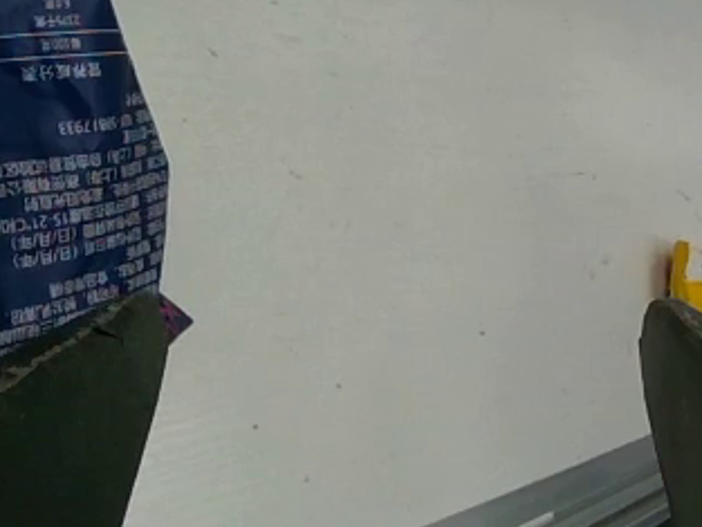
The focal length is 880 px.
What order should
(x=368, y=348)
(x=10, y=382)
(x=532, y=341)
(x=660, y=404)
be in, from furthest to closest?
1. (x=532, y=341)
2. (x=368, y=348)
3. (x=660, y=404)
4. (x=10, y=382)

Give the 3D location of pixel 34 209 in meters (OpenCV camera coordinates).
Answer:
(-0.078, -0.014, 0.226)

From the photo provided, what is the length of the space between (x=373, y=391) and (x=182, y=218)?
0.113 m

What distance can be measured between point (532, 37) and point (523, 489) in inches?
9.14

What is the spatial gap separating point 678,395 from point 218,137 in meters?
0.234

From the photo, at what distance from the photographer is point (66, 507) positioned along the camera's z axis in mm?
119

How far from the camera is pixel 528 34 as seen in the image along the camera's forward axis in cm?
45.0

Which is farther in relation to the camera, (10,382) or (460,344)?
(460,344)

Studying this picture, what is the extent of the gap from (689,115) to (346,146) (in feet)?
0.987

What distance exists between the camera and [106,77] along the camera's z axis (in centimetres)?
23.3

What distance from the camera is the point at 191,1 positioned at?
321 mm

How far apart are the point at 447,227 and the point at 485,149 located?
0.049 meters

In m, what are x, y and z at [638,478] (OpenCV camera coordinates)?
(0.168, 0.126, 0.508)

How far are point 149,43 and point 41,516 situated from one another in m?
0.228

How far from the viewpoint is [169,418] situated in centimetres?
31.2

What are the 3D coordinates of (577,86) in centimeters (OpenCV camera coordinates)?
(12.6, -9.8, 47.6)

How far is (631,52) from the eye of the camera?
1.692 ft

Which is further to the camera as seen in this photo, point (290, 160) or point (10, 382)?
point (290, 160)

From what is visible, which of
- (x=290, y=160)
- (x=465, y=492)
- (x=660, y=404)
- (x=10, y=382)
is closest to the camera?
(x=10, y=382)

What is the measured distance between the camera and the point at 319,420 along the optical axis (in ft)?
1.164

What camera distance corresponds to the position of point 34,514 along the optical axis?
0.111m

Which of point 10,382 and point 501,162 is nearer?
point 10,382

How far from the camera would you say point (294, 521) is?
0.347m
